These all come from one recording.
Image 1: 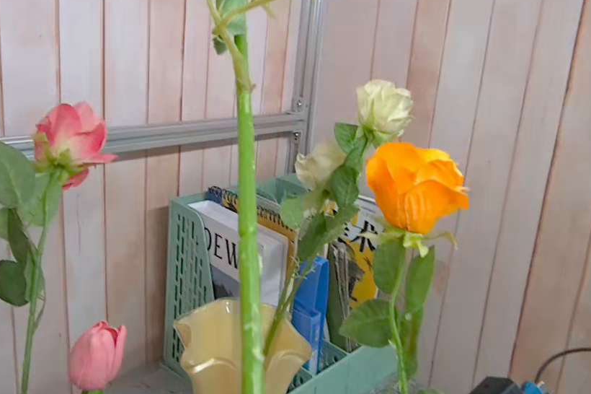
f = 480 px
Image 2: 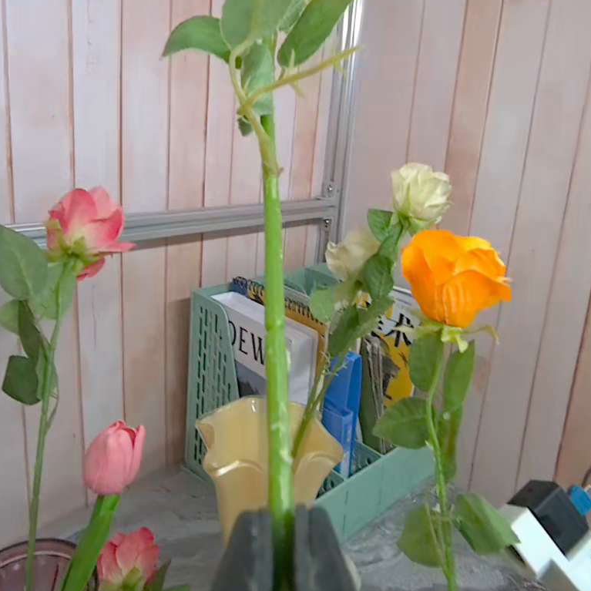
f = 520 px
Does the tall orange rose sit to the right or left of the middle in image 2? right
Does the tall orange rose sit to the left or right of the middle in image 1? right
